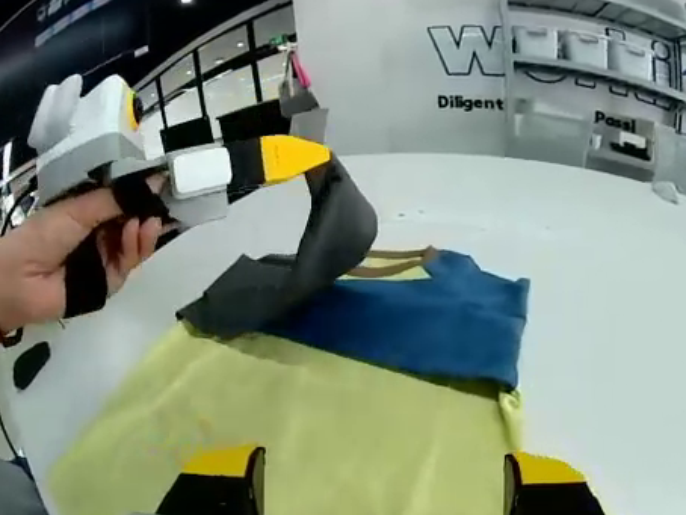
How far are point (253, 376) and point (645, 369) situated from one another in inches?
13.03

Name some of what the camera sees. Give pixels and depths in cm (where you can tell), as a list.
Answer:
- garment (376, 429): 18.0 cm
- grey sleeve (315, 240)

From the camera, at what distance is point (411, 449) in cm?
16.2

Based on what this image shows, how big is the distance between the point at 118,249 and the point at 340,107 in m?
2.799

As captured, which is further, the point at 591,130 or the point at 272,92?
the point at 272,92

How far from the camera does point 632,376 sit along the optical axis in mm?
159

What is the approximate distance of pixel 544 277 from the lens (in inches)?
11.70

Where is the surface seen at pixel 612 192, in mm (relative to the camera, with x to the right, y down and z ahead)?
(632, -191, 556)

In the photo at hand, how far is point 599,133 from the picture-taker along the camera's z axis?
70.52 inches

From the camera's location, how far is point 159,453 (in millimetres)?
180

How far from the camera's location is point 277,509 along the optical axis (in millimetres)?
139

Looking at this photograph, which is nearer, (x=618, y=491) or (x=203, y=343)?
(x=618, y=491)

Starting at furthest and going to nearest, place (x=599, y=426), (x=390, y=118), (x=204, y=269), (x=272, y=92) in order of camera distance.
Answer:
1. (x=272, y=92)
2. (x=390, y=118)
3. (x=204, y=269)
4. (x=599, y=426)

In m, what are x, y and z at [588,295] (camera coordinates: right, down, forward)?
(0.251, 0.029, 0.257)

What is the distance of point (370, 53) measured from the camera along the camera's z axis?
7.573 feet

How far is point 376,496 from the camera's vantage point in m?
0.139

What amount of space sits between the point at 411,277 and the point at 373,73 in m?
2.619

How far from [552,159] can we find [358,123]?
1.648 metres
